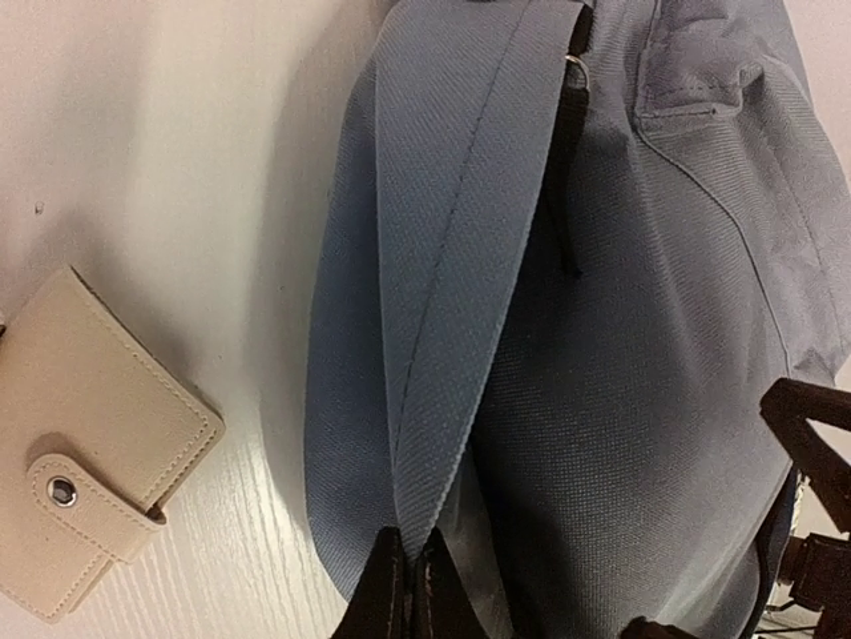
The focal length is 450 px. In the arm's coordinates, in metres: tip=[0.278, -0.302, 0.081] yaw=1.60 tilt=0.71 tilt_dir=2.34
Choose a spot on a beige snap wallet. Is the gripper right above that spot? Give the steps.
Beige snap wallet: pixel (79, 459)
Spot straight below the gripper: (362, 501)
Gap right in the image ~ -0.080 m
Gap up in the image ~ 0.007 m
Image right, in the arm's axes = (cos(yaw), sin(yaw)) = (cos(1.60), sin(1.60)) = (-0.029, 1.000)
Image up, in the arm's axes = (-sin(yaw), cos(yaw)) = (-1.000, -0.029)
Move = gap right * image right + gap up * image up = -0.080 * (-0.029, 1.000) + 0.007 * (-1.000, -0.029) = (-0.005, -0.080) m
Goal = tip + move = (0.278, -0.302) + (-0.005, -0.080) = (0.273, -0.382) m
Length of the move = sqrt((-0.005)**2 + (-0.080)**2) = 0.080 m
Lined up (within 0.02 m)? 0.080 >= 0.02, so no
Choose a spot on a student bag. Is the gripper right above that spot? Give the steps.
Student bag: pixel (452, 265)
Spot straight below the gripper: (362, 501)
Gap right in the image ~ 0.003 m
Gap up in the image ~ 0.061 m
Image right, in the arm's axes = (cos(yaw), sin(yaw)) = (cos(1.60), sin(1.60)) = (-0.029, 1.000)
Image up, in the arm's axes = (-sin(yaw), cos(yaw)) = (-1.000, -0.029)
Move = gap right * image right + gap up * image up = 0.003 * (-0.029, 1.000) + 0.061 * (-1.000, -0.029) = (-0.061, 0.001) m
Goal = tip + move = (0.278, -0.302) + (-0.061, 0.001) = (0.217, -0.301) m
Length of the move = sqrt((-0.061)**2 + 0.001**2) = 0.061 m
Lined up (within 0.02 m)? 0.061 >= 0.02, so no
